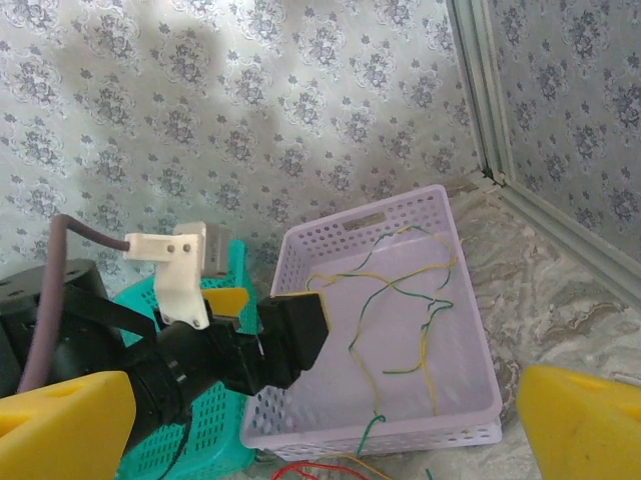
camera to point (551,240) distance pls
I need it in m. Answer in JSON. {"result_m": 0.510}
Estimate the real-world distance between point (43,56) and point (90,143). I need it in m. Answer in JSON. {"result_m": 0.113}
How far does the camera sit from point (58,325), in m? Answer in JSON. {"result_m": 0.187}
Depth of point (526,203) from the viewer, in m? Answer in JSON. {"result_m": 0.608}
